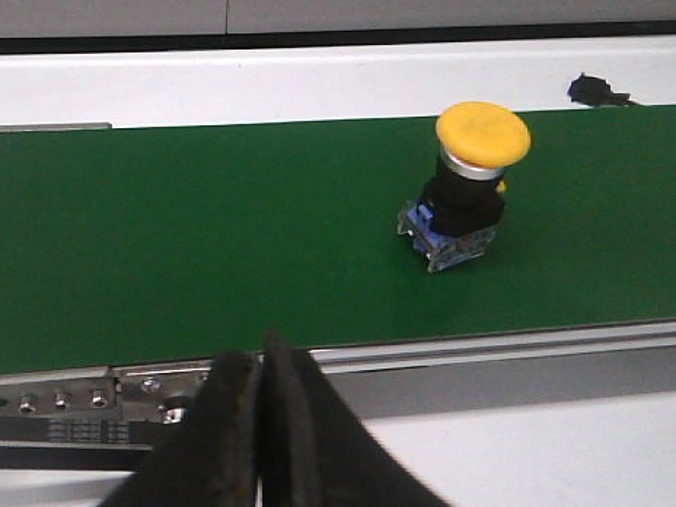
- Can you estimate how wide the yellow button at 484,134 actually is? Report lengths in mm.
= 37
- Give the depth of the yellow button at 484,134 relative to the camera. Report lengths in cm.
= 29.0
